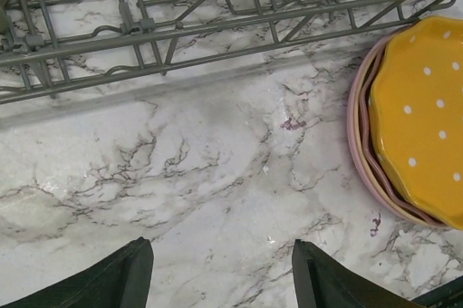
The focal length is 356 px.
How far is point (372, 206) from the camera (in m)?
0.360
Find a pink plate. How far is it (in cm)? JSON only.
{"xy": [363, 137], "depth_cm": 30.8}
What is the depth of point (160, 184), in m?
0.294
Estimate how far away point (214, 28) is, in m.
0.278
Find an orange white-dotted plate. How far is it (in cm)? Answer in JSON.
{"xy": [452, 119], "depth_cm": 32.9}
